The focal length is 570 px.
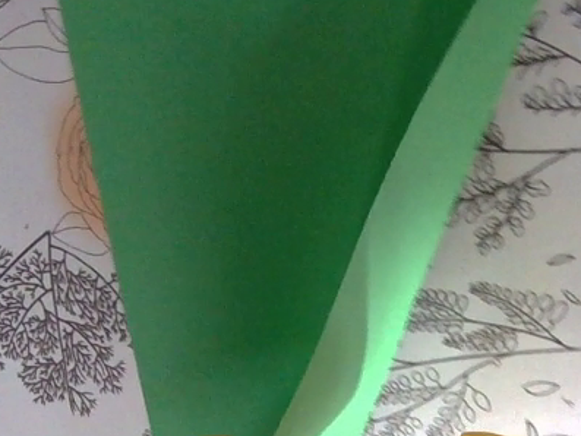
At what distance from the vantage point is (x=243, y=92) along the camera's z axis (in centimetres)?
11.7

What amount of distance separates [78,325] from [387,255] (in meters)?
0.09

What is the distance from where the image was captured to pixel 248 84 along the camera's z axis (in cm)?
11.7

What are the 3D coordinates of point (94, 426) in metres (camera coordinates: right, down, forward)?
(-0.051, 0.054, 0.151)

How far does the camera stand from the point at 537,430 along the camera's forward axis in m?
0.11

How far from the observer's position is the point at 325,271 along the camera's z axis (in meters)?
0.12

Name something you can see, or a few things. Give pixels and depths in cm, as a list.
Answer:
- paper plane (264, 189): 11.9 cm

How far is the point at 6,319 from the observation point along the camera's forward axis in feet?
0.51

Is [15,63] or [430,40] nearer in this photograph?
[430,40]

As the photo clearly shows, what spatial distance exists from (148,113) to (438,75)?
0.06 m

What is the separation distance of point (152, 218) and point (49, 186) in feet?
0.11

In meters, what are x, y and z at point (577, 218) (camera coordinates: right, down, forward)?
(0.056, 0.000, 0.107)

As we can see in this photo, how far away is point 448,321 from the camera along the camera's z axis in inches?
4.62

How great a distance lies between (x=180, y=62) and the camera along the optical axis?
0.12 metres

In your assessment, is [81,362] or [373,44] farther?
[81,362]

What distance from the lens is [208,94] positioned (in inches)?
4.71

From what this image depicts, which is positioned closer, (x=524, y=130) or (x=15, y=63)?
(x=524, y=130)

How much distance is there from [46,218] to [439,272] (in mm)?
97
